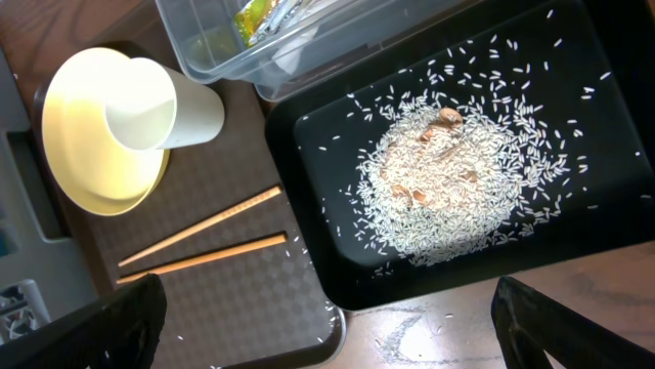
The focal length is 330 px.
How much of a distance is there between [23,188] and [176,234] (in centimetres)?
20.8

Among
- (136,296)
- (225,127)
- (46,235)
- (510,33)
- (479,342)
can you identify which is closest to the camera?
(136,296)

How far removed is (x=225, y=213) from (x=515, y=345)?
0.31 m

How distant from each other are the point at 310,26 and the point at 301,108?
0.330 ft

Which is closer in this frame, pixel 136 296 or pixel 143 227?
pixel 136 296

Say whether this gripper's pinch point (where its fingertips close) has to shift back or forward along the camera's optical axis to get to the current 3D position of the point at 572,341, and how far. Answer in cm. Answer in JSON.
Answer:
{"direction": "back", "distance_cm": 2.9}

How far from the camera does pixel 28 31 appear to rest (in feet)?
1.38

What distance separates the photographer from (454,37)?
0.850 feet

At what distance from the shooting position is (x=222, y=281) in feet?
1.18

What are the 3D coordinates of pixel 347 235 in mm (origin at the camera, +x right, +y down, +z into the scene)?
(21, 49, 312)

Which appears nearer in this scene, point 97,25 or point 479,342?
point 479,342

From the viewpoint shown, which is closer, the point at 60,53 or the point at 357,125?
the point at 357,125

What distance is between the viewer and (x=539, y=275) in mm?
268

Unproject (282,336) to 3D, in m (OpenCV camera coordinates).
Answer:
(-0.043, 0.160, 0.344)

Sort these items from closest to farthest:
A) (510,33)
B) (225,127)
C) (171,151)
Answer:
(510,33) → (225,127) → (171,151)

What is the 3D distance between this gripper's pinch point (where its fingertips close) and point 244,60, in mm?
178

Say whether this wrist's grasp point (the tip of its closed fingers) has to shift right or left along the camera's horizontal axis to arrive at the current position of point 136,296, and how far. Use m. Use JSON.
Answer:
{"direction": "left", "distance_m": 0.047}

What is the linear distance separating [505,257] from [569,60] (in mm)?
156

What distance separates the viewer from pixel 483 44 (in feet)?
0.85

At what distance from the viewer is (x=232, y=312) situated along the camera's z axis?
360 mm

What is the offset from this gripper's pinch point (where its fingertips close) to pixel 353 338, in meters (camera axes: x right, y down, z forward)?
(0.029, 0.118, 0.229)

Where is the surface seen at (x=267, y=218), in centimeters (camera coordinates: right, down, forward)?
(-5.7, 3.6, 33.5)

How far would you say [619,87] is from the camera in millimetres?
236

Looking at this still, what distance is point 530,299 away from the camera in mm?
79

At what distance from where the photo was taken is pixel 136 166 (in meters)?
0.38

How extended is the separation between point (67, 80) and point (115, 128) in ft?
0.56

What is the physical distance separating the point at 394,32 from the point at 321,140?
0.364ft
